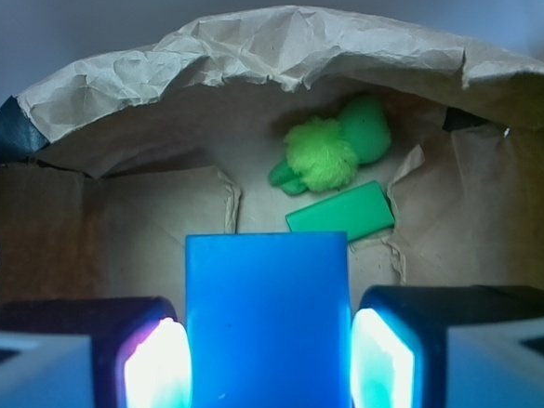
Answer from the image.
Looking through the camera, point 137,57 is about 0.08 metres away.
The direct distance between point 175,57 and point 381,218 works out to 0.15 metres.
Between point 390,217 and point 185,67, the distance is 0.15 metres.
Of the two, point 42,95 and point 390,217, the one nearest the camera is point 42,95.
Measured from the camera, point 381,218 is 0.19 metres away.
A straight line from point 107,75 to point 137,57 would be 0.01 metres long.
